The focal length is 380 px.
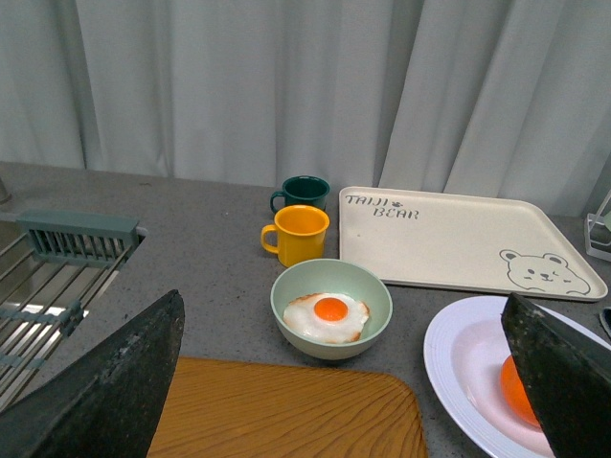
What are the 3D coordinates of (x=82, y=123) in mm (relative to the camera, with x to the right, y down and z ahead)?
(-442, -210, 755)

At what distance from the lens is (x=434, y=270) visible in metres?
0.565

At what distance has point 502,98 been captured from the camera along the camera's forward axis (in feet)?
2.033

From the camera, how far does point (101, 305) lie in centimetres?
47.4

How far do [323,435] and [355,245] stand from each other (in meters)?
0.318

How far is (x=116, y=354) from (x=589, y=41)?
748 millimetres

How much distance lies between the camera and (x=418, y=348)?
0.444 meters

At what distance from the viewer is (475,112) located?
0.635 metres

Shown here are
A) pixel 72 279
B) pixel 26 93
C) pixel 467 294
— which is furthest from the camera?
pixel 26 93

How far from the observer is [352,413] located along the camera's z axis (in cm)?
35.6

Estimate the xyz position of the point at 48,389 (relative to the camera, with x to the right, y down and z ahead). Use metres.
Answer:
(-0.044, 0.027, 0.064)

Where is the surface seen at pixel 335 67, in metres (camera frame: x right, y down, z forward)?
(0.050, -0.267, 0.634)

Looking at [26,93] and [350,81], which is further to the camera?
[26,93]

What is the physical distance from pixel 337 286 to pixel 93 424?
430mm

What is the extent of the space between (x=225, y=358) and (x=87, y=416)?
0.375 meters

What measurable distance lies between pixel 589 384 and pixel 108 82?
778 millimetres

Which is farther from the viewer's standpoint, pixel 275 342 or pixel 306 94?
pixel 306 94

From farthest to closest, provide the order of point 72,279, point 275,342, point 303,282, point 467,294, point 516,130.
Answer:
1. point 516,130
2. point 72,279
3. point 467,294
4. point 303,282
5. point 275,342

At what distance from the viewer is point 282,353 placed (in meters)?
0.425

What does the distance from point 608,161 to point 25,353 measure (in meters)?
0.951

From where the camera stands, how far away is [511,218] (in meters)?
0.707

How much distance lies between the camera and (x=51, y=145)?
770mm

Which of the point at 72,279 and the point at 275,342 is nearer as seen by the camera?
the point at 275,342
